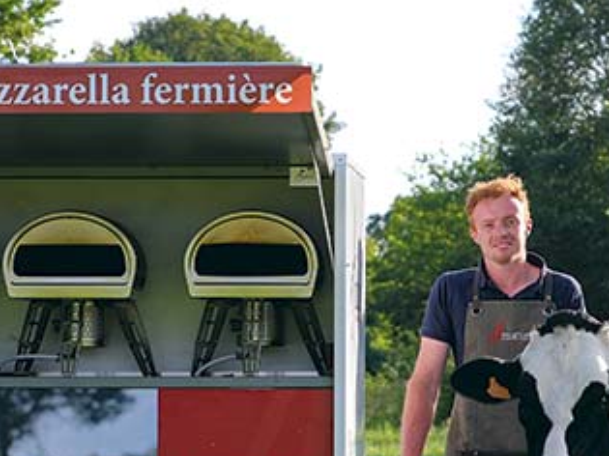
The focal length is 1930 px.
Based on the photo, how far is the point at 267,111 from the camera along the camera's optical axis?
6.15 m

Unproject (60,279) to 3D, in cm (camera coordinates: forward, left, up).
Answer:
(685, 87, -18)

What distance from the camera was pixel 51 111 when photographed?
6253 mm

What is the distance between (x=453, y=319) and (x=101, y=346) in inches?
52.9

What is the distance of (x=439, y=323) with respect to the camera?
7203mm

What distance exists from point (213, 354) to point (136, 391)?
26.4 inches

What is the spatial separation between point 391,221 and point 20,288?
193ft

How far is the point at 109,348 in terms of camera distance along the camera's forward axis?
7422 mm

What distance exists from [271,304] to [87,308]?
27.4 inches

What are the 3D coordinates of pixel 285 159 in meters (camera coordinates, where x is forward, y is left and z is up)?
(7.09, 0.07, 0.25)

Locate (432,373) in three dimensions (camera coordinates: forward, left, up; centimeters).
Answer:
(720, -47, -54)

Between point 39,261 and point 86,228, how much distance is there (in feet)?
0.67

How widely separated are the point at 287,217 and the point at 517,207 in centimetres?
88

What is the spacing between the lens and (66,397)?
6.61 m

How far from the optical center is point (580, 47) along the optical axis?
5614 cm

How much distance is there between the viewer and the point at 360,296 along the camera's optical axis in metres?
7.49

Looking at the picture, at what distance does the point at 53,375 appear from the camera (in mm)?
6648

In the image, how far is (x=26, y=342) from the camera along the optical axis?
285 inches
